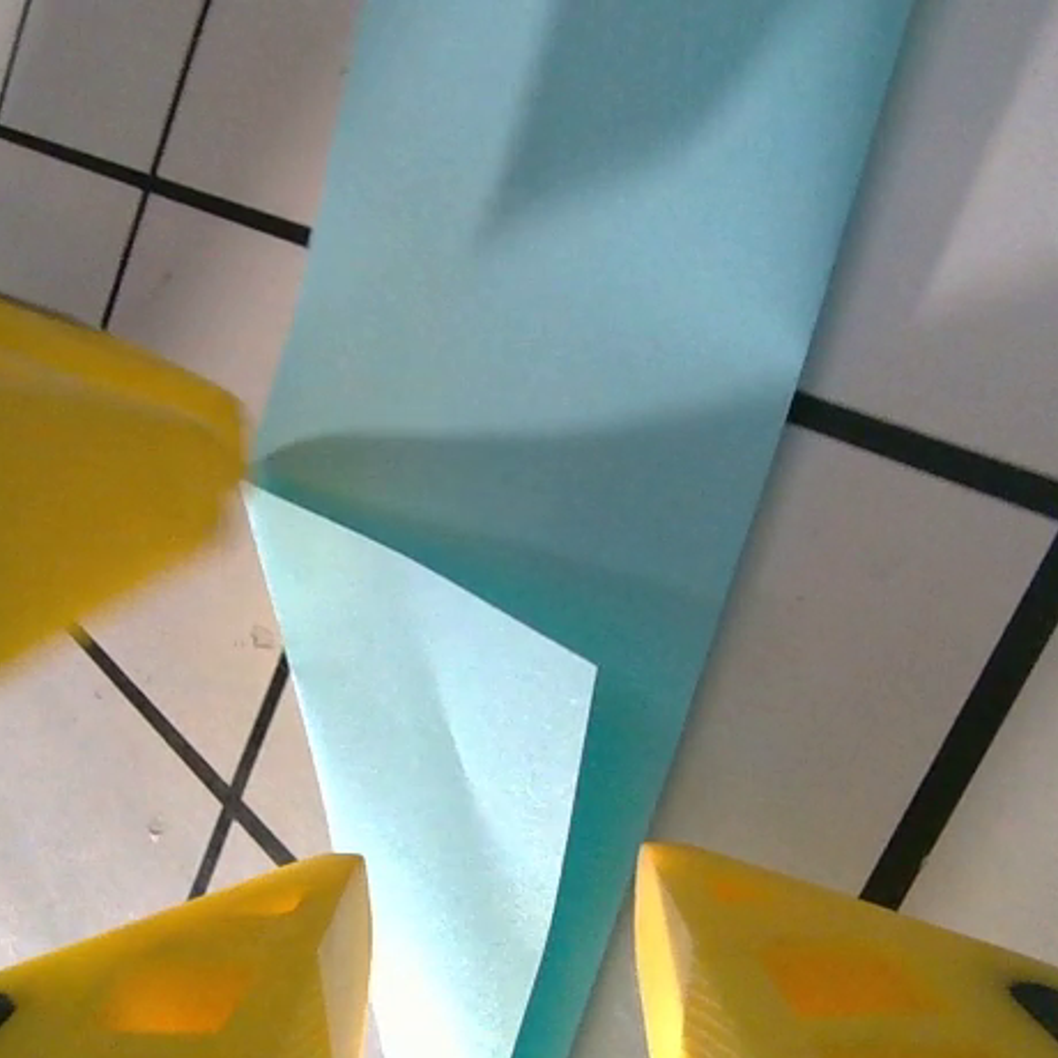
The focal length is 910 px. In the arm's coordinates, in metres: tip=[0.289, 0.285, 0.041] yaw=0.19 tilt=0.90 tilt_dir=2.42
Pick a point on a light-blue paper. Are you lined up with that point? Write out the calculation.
Light-blue paper: at (587, 196)
Spot straight below the gripper: (637, 866)
Error right in the image ≈ 0.000 m
Error up in the image ≈ 0.093 m
Image right, in the arm's axes = (cos(yaw), sin(yaw)) = (cos(0.19), sin(0.19)) = (0.982, 0.189)
Image up, in the arm's axes = (-sin(yaw), cos(yaw)) = (-0.189, 0.982)
Move = error right × image right + error up × image up = 0.000 × (0.982, 0.189) + 0.093 × (-0.189, 0.982) = (-0.018, 0.091) m
New position = tip + move = (0.289, 0.285) + (-0.018, 0.091) = (0.271, 0.376) m
Distance to move = √((-0.018)² + 0.091²) = 0.093 m
Lined up (within 0.02 m)? 0.093 ≥ 0.02, so no
